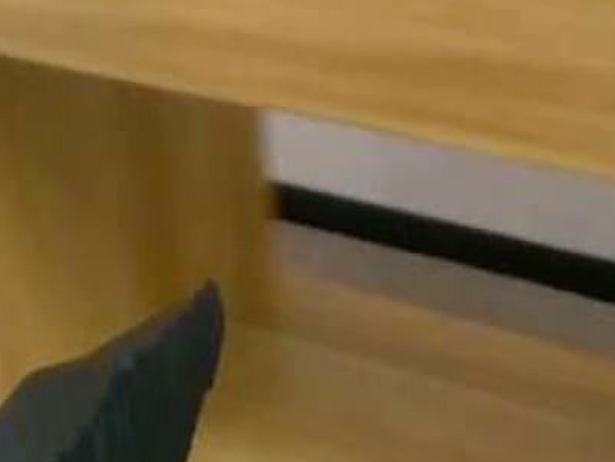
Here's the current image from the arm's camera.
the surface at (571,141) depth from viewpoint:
0.336 m
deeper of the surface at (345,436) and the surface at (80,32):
the surface at (345,436)
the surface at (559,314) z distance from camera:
1.021 m
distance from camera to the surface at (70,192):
0.644 m
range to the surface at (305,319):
0.862 m
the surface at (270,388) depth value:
0.770 m
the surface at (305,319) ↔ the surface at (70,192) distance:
0.301 m
